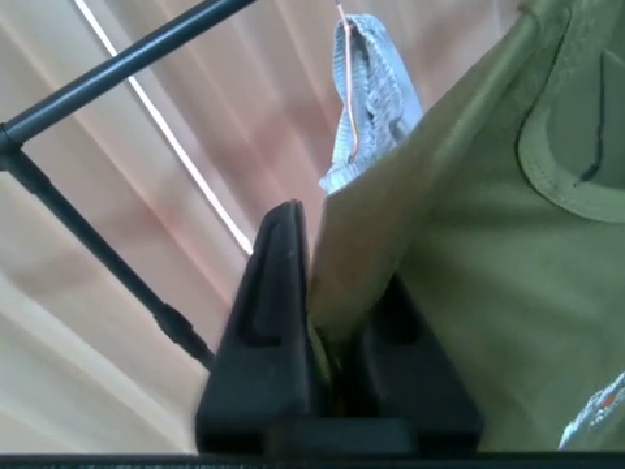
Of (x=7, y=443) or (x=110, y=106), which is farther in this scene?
(x=7, y=443)

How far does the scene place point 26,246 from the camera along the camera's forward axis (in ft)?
2.162

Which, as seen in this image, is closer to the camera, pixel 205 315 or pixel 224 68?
pixel 224 68

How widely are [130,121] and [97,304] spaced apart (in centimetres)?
37.0

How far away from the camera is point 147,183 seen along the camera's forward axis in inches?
26.19

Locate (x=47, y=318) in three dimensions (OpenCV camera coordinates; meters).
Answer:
(-0.496, 0.157, 0.748)

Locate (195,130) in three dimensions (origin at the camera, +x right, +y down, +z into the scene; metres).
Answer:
(-0.185, -0.164, 0.655)

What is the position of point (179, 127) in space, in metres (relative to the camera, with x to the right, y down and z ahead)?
(-0.210, -0.168, 0.646)

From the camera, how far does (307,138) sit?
0.759 meters

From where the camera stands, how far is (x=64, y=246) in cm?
67.9

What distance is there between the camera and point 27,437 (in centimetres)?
87.5

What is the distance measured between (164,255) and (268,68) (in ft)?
1.216

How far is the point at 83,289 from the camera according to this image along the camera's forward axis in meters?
0.742

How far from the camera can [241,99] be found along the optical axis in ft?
2.152

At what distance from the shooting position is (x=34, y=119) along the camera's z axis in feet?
1.096

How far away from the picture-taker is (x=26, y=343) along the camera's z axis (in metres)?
0.758

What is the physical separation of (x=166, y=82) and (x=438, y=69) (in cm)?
46.7

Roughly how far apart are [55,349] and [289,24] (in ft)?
2.416

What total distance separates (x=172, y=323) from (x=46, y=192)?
224mm

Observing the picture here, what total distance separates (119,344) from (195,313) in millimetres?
175
